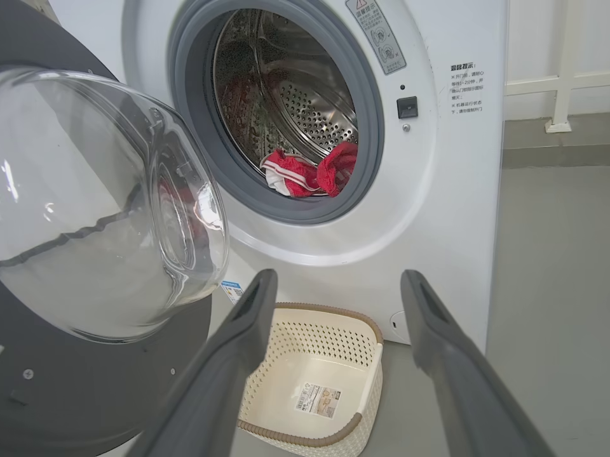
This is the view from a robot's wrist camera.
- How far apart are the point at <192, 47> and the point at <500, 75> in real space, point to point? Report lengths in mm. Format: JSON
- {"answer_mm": 365}
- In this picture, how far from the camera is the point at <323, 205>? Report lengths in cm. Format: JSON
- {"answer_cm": 47.4}
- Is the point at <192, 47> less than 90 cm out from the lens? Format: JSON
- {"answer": true}
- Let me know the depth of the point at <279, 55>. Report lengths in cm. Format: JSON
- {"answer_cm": 66.3}
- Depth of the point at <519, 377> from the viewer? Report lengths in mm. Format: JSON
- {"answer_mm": 469}
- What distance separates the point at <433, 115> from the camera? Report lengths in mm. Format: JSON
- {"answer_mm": 314}
